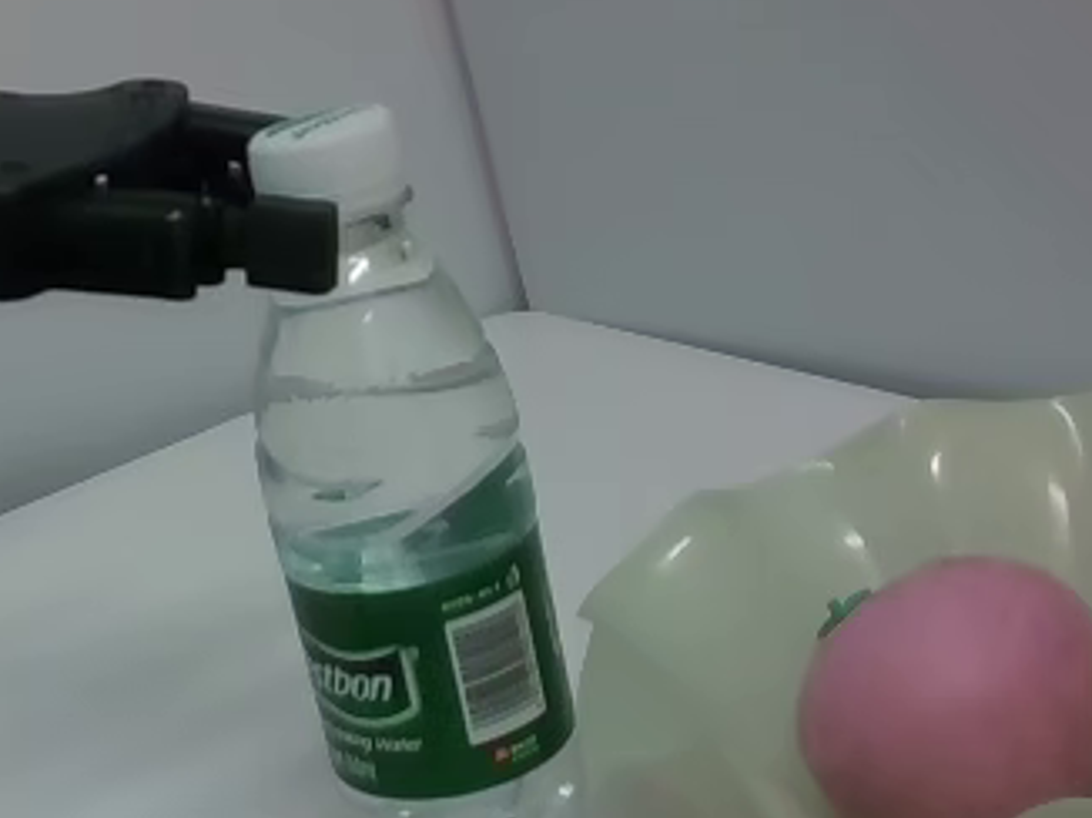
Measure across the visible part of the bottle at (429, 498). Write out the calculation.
True size ≈ 5.9 cm
Edge pixels: (275, 532), (530, 477)
Size in pixels = √((530 − 275)² + (532 − 477)²) = 261 px
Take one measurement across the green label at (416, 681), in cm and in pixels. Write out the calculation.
True size ≈ 5.6 cm
Edge pixels: (321, 702), (560, 651)
Size in pixels = √((560 − 321)² + (702 − 651)²) = 244 px
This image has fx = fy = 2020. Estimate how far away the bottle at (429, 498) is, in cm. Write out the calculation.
Depth = focal length × true size ÷ size in pixels = 2020 × 5.9 ÷ 261 = 45.7 cm
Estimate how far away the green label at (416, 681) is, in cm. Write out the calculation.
Depth = focal length × true size ÷ size in pixels = 2020 × 5.6 ÷ 244 = 46.4 cm
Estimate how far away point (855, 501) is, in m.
0.522
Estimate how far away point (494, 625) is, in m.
0.451
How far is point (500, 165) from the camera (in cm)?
88.7
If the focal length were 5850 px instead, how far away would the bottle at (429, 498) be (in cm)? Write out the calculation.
Depth = focal length × true size ÷ size in pixels = 5850 × 5.9 ÷ 261 = 132.2 cm
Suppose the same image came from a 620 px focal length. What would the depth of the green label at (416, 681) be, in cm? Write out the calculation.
Depth = focal length × true size ÷ size in pixels = 620 × 5.6 ÷ 244 = 14.2 cm
